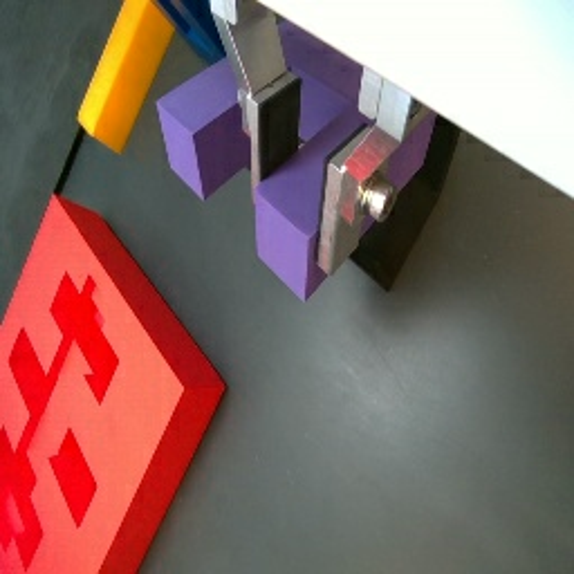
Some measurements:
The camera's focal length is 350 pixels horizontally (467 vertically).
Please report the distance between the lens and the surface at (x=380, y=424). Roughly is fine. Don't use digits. Twenty-three centimetres.
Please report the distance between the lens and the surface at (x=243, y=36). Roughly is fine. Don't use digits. Thirteen centimetres.
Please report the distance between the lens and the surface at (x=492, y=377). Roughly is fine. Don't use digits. Twenty-one centimetres.
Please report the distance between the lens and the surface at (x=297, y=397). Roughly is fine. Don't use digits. Twenty-six centimetres.
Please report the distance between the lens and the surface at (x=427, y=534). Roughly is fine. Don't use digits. Twenty-one centimetres.
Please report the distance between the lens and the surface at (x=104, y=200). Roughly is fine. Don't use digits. Forty centimetres.
